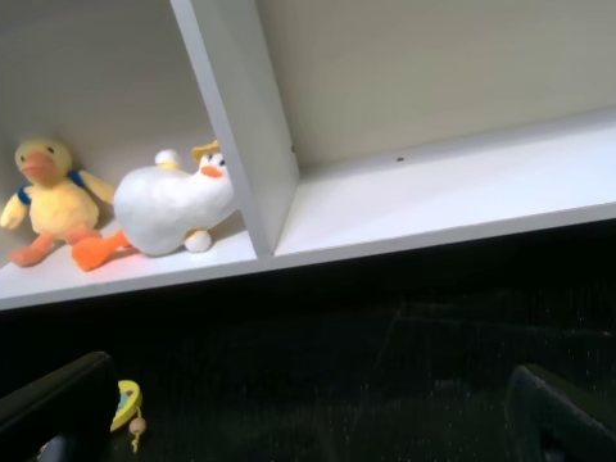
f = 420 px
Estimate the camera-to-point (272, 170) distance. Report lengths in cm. Estimated at 36.5cm.
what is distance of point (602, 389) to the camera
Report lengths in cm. Depth: 25.4cm.
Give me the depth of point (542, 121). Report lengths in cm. Looks like 45.8cm.
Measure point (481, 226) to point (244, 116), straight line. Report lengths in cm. Around 19.0cm, point to point.
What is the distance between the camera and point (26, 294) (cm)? Looks like 37.2cm.
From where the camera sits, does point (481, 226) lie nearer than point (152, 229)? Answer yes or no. yes
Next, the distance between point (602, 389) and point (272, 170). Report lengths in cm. Close to 28.4cm.
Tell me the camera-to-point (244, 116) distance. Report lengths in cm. 31.3cm from the camera.
